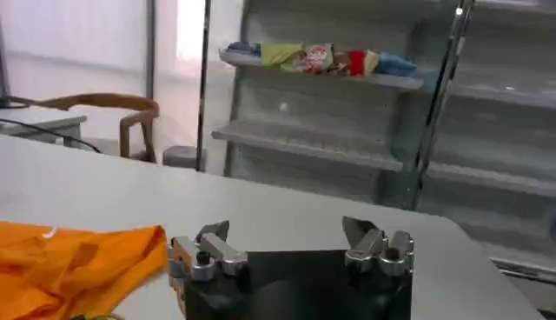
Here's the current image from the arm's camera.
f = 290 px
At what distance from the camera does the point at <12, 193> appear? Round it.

roughly 19 inches

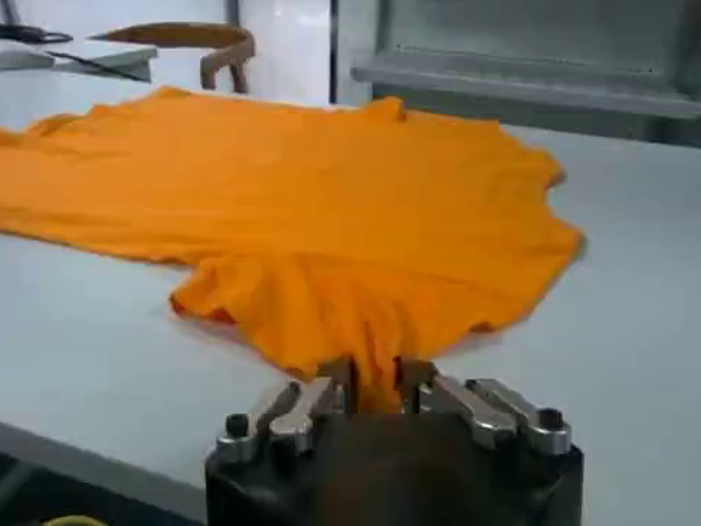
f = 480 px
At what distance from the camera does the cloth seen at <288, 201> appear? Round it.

roughly 14 inches

